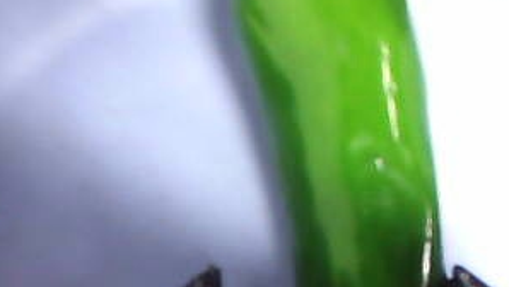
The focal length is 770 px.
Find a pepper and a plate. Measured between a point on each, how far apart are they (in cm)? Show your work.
Pepper: at (320, 0), depth ≈ 14.1 cm
Plate: at (24, 140), depth ≈ 17.2 cm
Gap across the image ≈ 7.1 cm
Depth gap = 17.2 - 14.1 = 3.1 cm
Distance = sqrt(gap across the image^2 + depth gap^2) = sqrt(7.1^2 + 3.1^2) = 7.7 cm
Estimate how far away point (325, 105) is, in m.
0.14
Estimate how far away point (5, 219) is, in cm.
16.7
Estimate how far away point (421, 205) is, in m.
0.14
